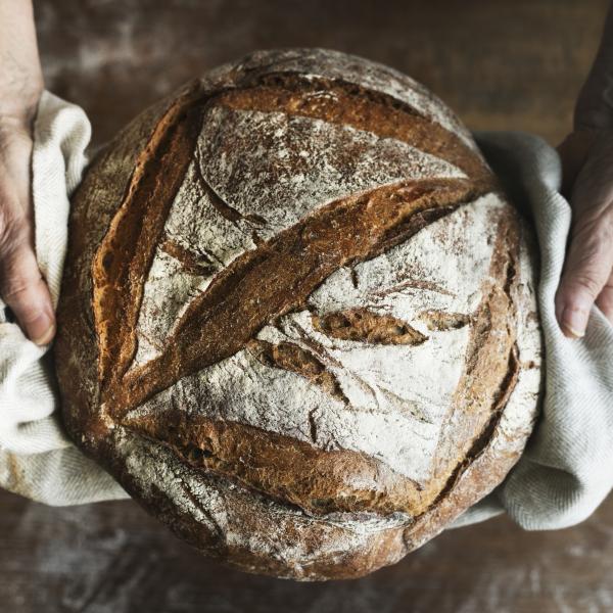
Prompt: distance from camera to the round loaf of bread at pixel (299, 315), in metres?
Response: approximately 0.530 m

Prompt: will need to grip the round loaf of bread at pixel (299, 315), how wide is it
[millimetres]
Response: approximately 280 mm

